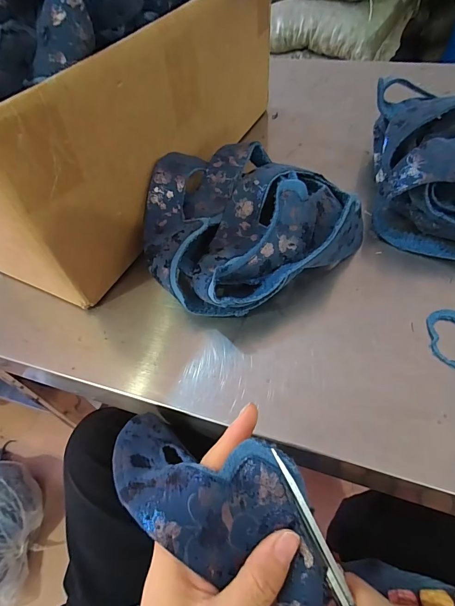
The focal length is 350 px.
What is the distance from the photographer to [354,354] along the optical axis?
1.065 ft

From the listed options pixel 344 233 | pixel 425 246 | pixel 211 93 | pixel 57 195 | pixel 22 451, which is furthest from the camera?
pixel 22 451

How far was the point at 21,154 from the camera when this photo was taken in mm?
250

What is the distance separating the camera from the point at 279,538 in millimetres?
174

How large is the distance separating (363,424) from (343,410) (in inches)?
0.73

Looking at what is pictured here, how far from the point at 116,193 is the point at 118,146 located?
44 mm

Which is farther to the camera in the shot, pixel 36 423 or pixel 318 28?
pixel 318 28

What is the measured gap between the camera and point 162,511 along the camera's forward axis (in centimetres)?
18.1

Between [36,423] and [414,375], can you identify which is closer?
[414,375]

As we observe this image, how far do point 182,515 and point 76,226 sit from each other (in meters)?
0.254

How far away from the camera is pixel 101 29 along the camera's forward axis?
1.082ft

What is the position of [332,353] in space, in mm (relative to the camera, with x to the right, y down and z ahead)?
(99, 47, 326)

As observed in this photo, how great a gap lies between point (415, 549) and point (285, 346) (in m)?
0.458

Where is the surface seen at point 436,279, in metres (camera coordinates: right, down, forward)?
(0.227, -0.026, 0.374)

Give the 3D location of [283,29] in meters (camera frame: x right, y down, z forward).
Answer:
(0.342, -1.669, 2.103)

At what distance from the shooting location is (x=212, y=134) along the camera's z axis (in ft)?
1.590

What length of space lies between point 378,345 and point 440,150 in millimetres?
228

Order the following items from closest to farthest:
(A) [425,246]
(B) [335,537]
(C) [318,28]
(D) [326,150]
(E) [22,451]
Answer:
(A) [425,246], (D) [326,150], (B) [335,537], (E) [22,451], (C) [318,28]

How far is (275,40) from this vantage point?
84.84 inches

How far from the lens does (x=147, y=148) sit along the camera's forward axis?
0.366m

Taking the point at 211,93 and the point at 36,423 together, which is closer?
the point at 211,93

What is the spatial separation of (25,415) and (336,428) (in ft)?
4.034

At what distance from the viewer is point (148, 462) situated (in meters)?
0.231
